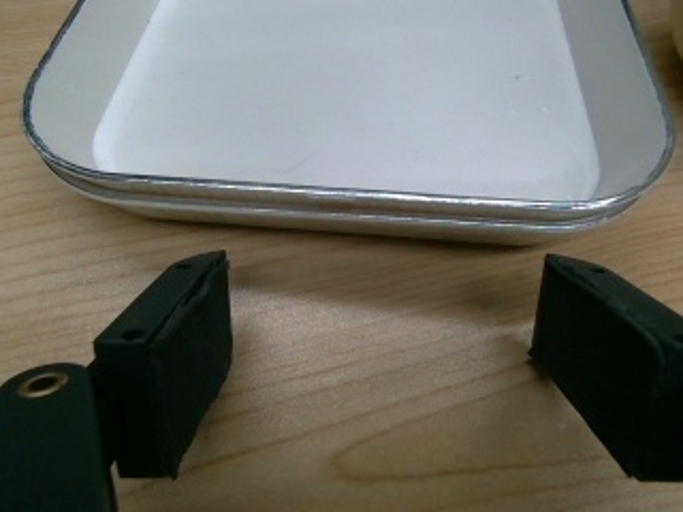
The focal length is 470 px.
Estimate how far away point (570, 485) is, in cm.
9.2
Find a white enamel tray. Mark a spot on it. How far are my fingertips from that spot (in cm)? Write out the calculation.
Where the fingertips would meet: at (379, 287), depth ≈ 11.4 cm
White enamel tray: at (457, 120), depth ≈ 13.3 cm
Ahead = object depth − fingertip depth = 13.3 − 11.4 = 1.9 cm
Right of the fingertips ≈ 2.4 cm
Down from the fingertips ≈ -4.6 cm
Total distance = √(ahead² + right² + down²) = √(1.9² + 2.4² + (-4.6)²) = 5.5 cm
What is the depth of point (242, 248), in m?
0.118
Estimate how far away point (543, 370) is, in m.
0.104
